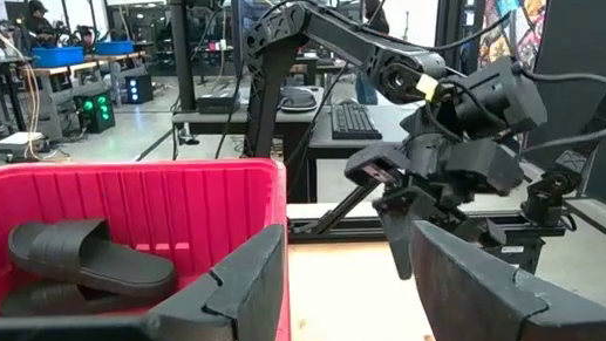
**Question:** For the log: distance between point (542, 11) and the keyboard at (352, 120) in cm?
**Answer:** 279.6 cm.

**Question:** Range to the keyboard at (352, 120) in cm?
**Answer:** 130.1 cm.

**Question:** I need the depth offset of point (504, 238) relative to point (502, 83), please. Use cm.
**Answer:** 5.3 cm.

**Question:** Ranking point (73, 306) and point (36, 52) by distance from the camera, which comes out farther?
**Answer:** Point (36, 52).

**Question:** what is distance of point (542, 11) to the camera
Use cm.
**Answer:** 307.8 cm.

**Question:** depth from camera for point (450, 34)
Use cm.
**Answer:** 62.7 cm.

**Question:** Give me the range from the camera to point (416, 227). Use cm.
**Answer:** 10.2 cm.

